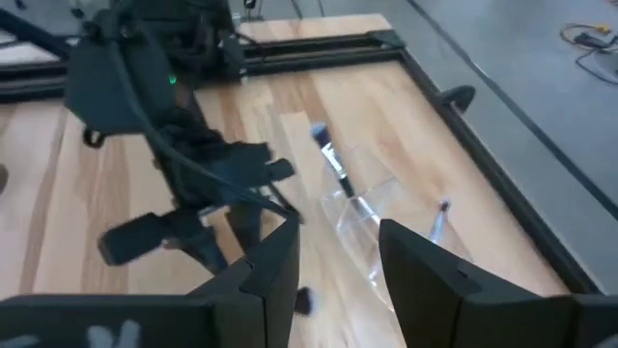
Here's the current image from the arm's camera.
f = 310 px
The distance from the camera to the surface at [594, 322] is 36 millimeters.
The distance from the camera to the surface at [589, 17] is 2748 millimeters.
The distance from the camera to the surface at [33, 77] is 475 millimeters.
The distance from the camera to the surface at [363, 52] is 595 millimeters.
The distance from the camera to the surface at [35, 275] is 324 millimeters.
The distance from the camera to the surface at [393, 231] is 93 millimeters.
